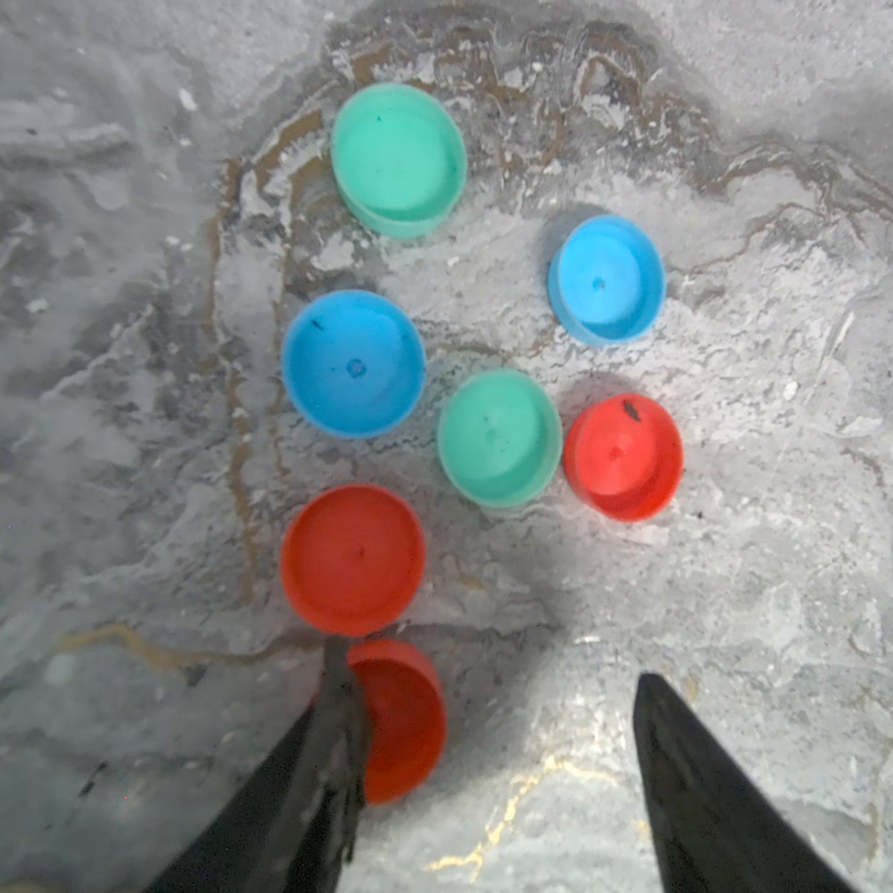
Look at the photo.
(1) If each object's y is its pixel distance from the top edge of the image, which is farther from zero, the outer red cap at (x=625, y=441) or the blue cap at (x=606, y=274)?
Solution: the outer red cap
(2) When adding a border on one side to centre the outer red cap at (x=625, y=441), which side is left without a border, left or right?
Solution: left
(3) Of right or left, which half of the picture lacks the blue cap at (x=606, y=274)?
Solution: left
